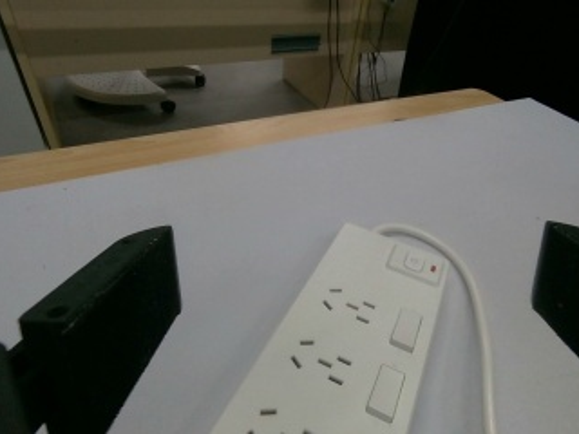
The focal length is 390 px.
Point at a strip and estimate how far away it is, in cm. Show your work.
Pixel: (339, 353)
Opposite edges: (284, 318), (415, 403)
Size in pixels = sqrt((415 - 284)^2 + (403 - 318)^2) = 156 px
True size: about 8.5 cm
Distance = focal length * true size / size in pixels = 390 * 8.5 / 156 = 21.2 cm
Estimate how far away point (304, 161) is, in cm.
41.7
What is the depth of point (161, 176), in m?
0.37
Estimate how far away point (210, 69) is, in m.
2.15
